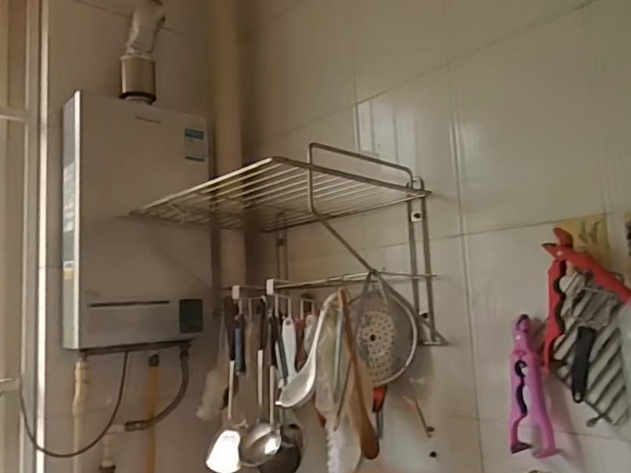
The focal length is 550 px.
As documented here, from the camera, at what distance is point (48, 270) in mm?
1221

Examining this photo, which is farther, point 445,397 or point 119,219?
point 119,219

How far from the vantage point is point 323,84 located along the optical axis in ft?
4.06

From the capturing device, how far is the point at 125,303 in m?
1.17

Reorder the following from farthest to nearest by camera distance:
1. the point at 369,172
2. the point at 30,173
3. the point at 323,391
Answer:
the point at 30,173
the point at 369,172
the point at 323,391

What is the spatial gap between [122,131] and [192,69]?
0.30 metres

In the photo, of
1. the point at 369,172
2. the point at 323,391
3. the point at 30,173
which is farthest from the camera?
the point at 30,173

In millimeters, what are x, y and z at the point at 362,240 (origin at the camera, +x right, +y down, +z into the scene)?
(98, 8, 1139)

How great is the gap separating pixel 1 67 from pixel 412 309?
1.11m

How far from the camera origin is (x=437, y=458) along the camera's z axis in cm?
97.6

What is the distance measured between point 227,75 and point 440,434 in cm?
101.4

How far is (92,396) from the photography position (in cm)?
118.2

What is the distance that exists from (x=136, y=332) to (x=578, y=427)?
85.7cm

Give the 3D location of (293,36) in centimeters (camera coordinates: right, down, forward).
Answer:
(-5.1, -46.0, 126.0)

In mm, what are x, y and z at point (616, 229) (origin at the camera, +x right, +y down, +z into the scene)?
(433, -10, 786)

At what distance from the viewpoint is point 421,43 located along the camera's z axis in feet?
3.53

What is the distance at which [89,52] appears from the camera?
1.27 metres

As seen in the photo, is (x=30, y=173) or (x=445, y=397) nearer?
(x=445, y=397)

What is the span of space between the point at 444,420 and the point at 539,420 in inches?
7.80

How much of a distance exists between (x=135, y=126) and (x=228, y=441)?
71.9cm

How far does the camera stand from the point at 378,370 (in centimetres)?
106.2

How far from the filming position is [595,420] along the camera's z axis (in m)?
0.78
